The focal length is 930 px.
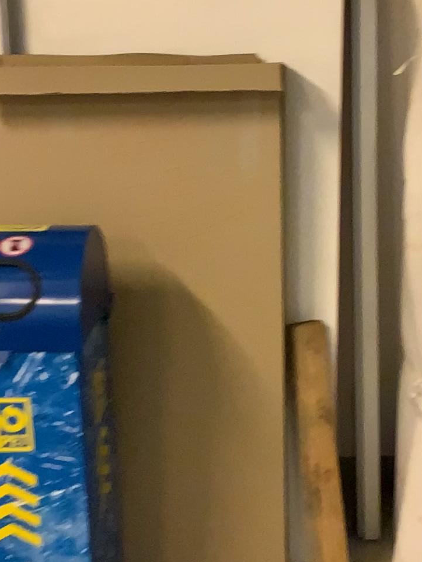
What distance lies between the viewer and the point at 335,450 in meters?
2.93

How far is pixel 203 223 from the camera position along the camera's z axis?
2.39 m

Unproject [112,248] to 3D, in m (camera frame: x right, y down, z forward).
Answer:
(-0.26, -0.08, 2.43)

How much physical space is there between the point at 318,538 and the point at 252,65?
127cm

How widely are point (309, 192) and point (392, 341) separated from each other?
0.72m

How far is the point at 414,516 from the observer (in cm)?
246

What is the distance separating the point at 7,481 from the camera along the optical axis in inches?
81.4

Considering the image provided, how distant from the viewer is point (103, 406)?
98.5 inches

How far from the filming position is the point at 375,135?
277cm

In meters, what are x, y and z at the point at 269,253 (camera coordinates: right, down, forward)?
(0.15, -0.07, 2.42)

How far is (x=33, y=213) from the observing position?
7.90ft

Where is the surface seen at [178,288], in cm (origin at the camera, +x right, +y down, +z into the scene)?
(-9, 2, 243)

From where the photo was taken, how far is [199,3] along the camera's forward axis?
2.45 m

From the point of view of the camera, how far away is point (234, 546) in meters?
2.55
